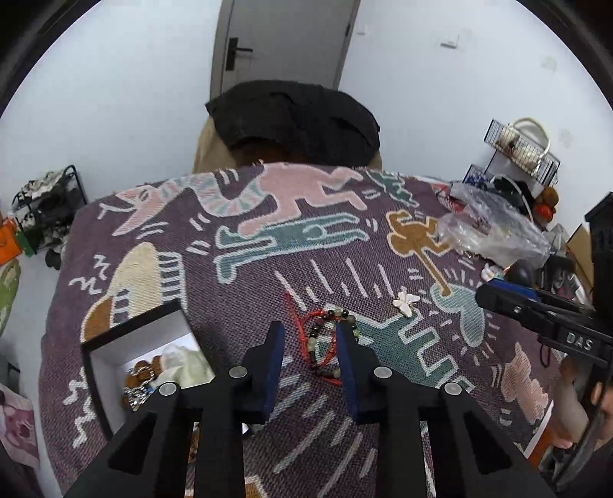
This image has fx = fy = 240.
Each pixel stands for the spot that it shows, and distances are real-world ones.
<question>Determine the distance from the point at (424, 410) to the point at (457, 320).</question>
<answer>268 millimetres</answer>
<question>does the point at (424, 410) sit closer to the lens than the point at (420, 199) does
True or false?</question>
<answer>true</answer>
<question>Estimate depth: the point at (457, 320).</question>
<answer>274 millimetres</answer>
<question>Which object, the point at (299, 210) or the point at (466, 363), has more distance to the camera?</question>
<answer>the point at (299, 210)</answer>
<question>What depth would a depth sensor at the camera report for the point at (295, 125)?</question>
<answer>532 millimetres</answer>
<question>how far away is the point at (124, 282) from the camera in this shot</question>
<answer>220 millimetres</answer>
